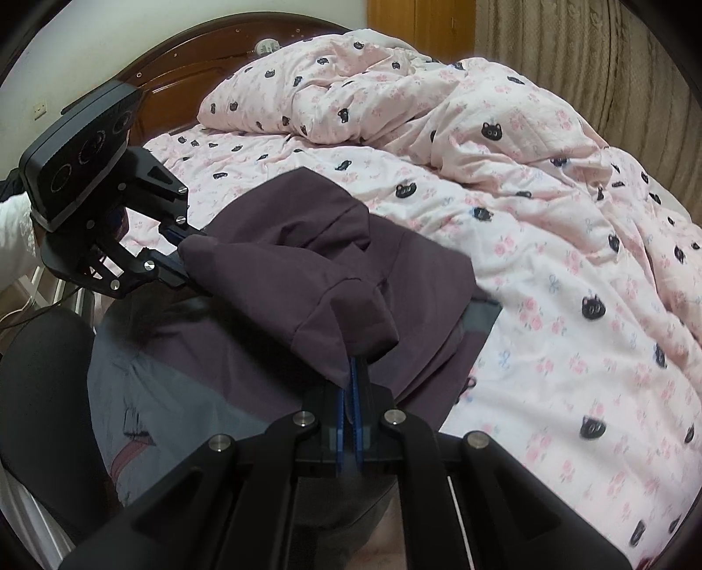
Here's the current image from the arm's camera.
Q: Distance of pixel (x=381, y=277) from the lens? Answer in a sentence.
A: Along the camera's viewing axis, pixel (x=381, y=277) is 202 mm out.
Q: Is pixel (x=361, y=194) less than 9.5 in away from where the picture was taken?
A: no
